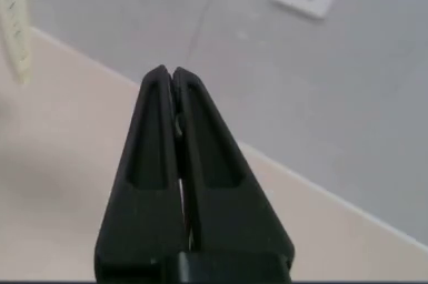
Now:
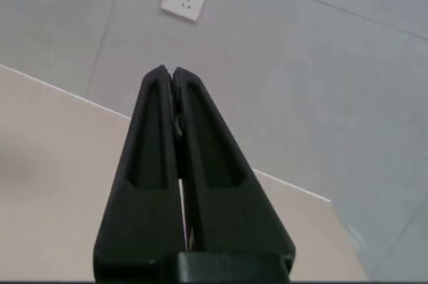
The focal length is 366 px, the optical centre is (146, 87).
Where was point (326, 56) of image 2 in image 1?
out of view
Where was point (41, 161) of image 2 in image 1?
[93, 196]
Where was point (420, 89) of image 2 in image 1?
out of view
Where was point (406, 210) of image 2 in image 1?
out of view
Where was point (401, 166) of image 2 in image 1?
out of view
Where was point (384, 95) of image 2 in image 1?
out of view
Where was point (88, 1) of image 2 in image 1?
out of view
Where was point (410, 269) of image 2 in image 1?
out of view
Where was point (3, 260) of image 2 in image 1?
out of view
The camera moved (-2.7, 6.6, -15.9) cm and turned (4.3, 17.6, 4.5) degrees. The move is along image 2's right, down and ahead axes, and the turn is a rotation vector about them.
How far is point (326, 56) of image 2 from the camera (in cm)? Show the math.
Match in image 1: out of view, so can't triangulate
Estimated depth ≈ 76.4 cm
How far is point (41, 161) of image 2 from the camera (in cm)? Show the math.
Match in image 1: (93, 196)
Lens distortion: small
Without the rotation = (93, 196) rotated by (-4.3, -17.6, -4.5) degrees = (-23, 248)
Disparity in y = 248 − 161 = 87 px
Pixels from centre = 248 − 87 = 161 px
Depth = (focal length × move down − pixels from centre × move ahead) / disparity = (366 × 6.6 − 161 × (-15.9)) / 87 = (2415.6 − (-2559.9)) / 87 = 4975.5 / 87 = 57.2 cm
